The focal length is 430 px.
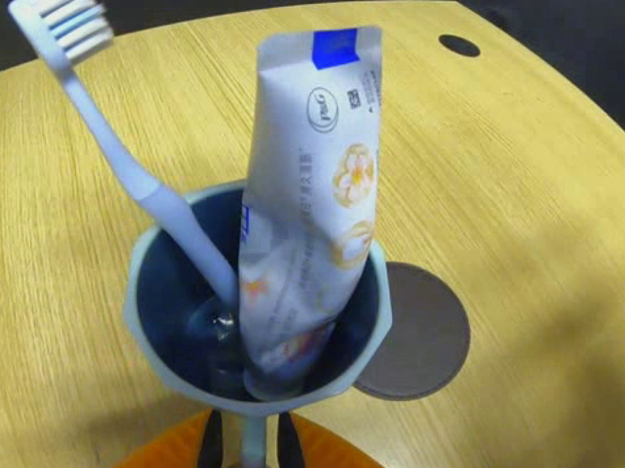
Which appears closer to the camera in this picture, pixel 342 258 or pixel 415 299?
pixel 342 258

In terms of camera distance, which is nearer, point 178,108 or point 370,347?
point 370,347

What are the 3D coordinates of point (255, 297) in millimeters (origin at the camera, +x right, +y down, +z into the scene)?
(-17, 23, 130)

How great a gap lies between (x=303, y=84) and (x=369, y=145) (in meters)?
0.025

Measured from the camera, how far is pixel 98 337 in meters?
0.198

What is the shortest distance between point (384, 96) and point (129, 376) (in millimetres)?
308

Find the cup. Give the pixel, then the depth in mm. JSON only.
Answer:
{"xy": [196, 354], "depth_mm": 159}

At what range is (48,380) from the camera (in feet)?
0.585

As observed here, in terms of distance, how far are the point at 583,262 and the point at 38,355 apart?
1.246ft

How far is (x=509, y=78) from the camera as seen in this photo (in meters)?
0.402

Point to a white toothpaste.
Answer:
(312, 203)

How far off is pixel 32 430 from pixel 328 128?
0.711 ft

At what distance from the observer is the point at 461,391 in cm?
22.0

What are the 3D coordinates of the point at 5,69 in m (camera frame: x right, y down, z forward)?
(-0.313, -0.202, 0.323)

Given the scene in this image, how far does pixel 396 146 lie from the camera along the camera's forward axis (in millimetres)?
310

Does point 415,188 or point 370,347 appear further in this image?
point 415,188

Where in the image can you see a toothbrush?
(104, 130)

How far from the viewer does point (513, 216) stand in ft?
0.963

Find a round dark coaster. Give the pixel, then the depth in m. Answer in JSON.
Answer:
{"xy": [426, 334], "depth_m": 0.233}

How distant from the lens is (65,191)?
0.798 ft

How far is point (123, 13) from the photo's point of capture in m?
0.347
